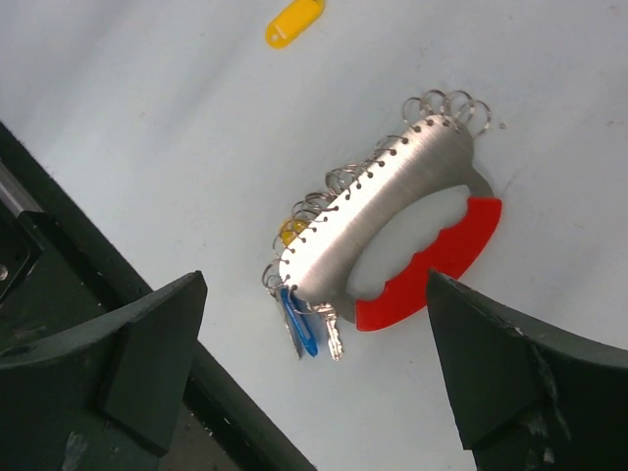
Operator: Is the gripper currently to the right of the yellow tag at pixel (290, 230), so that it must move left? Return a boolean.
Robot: true
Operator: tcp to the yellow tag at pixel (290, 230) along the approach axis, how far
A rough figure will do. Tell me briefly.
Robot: 3in or so.
